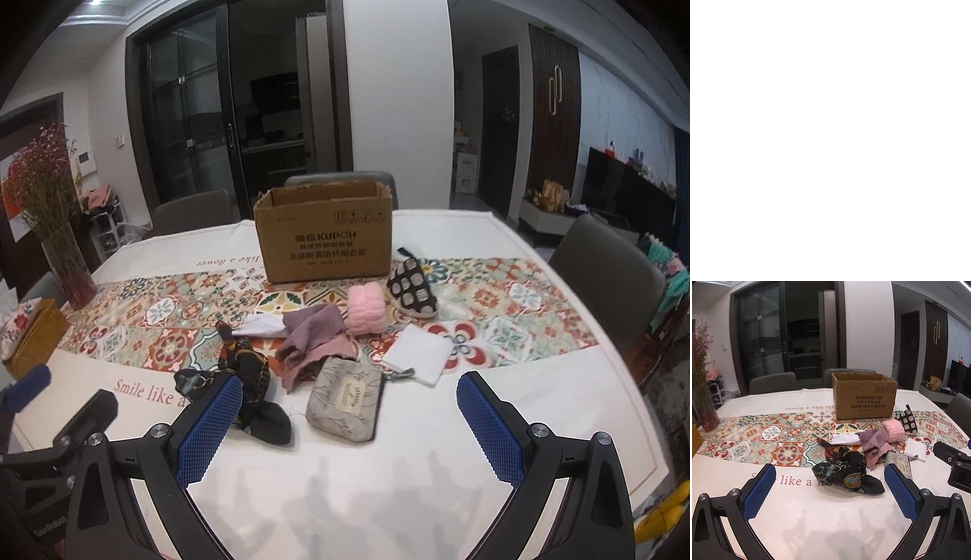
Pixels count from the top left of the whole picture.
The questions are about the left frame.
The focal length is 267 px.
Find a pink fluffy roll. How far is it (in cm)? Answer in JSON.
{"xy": [366, 309], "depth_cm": 35.7}
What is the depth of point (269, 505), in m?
0.198
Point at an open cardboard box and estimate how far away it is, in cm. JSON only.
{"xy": [325, 235], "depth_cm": 44.0}
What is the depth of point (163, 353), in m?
0.364
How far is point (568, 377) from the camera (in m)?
0.280
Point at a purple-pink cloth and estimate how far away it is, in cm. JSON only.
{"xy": [313, 340], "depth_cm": 34.5}
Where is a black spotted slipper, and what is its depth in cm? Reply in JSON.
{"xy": [412, 288], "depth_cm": 39.5}
